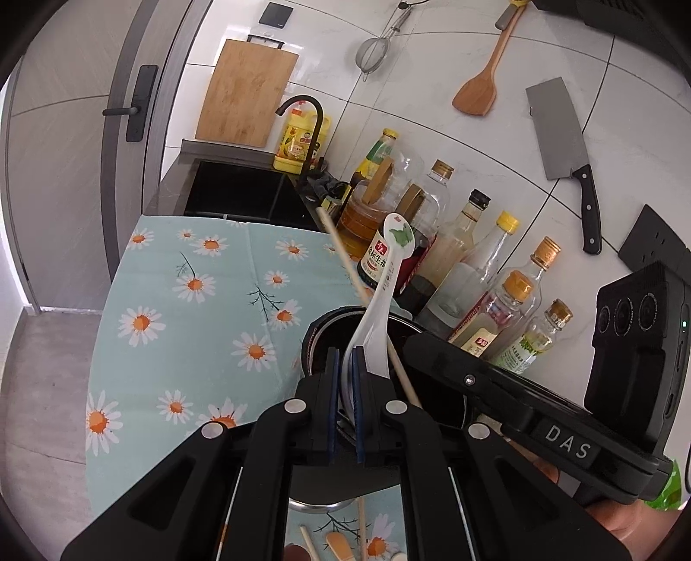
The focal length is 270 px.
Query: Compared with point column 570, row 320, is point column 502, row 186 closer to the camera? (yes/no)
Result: No.
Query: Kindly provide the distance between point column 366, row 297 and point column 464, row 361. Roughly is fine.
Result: 35 centimetres.
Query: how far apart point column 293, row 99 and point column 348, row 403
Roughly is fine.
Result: 76 centimetres.
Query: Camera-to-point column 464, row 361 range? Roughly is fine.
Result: 11 centimetres.
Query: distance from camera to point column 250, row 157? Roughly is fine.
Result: 80 centimetres.
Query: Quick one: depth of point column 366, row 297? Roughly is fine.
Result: 47 centimetres.
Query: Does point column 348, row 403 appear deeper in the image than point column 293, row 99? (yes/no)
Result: No.
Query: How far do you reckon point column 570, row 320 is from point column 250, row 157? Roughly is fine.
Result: 97 centimetres.
